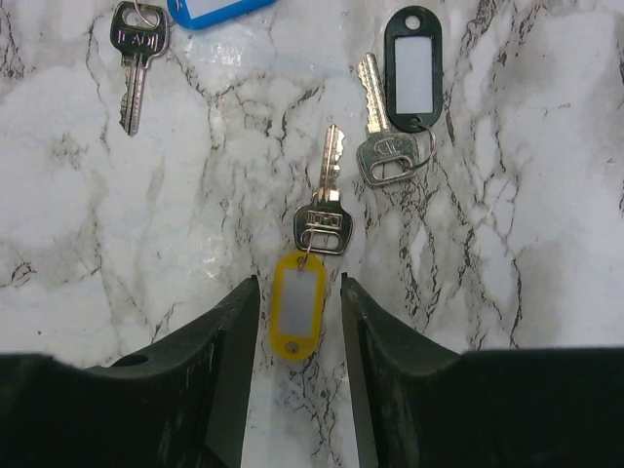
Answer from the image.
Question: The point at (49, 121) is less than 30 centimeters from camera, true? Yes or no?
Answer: Yes

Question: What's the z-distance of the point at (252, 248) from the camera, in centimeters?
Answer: 16.6

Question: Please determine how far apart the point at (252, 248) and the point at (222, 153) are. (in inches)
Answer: 1.7

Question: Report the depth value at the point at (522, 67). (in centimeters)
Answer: 14.9

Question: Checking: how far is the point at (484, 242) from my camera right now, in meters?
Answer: 0.159

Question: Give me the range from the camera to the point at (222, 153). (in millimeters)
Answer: 162

